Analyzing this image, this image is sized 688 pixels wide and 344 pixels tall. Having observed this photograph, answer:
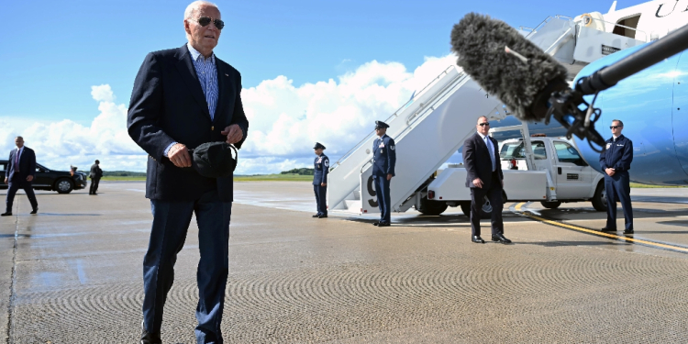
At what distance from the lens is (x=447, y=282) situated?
4500 mm

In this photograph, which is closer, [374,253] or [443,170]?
[374,253]

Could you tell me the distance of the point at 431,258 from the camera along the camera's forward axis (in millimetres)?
5727

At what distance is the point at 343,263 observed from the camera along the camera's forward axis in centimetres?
542

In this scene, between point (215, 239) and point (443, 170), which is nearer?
point (215, 239)

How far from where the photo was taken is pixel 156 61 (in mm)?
2650

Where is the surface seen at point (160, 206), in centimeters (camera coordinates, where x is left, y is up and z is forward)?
(96, -18, 268)

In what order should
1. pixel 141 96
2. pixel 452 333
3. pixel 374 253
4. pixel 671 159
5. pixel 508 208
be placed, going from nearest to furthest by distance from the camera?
pixel 141 96, pixel 452 333, pixel 374 253, pixel 671 159, pixel 508 208

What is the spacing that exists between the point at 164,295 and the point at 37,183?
2378cm

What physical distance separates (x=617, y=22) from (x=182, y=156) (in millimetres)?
12342

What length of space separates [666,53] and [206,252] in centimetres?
222

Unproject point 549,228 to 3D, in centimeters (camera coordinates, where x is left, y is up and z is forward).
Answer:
(-347, -96, 866)

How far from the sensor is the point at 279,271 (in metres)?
5.08

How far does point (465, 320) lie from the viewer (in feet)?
11.2

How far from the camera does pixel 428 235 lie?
775cm

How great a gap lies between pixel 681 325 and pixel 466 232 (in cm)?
486

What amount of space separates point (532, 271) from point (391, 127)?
19.3ft

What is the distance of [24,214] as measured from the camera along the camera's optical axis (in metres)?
12.2

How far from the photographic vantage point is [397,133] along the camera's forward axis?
10445mm

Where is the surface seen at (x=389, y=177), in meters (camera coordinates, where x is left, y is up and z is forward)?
(-0.80, -0.10, 9.06)

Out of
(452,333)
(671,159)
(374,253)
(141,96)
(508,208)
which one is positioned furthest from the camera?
(508,208)

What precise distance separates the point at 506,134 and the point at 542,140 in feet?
5.39

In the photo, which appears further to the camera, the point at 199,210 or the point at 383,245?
the point at 383,245
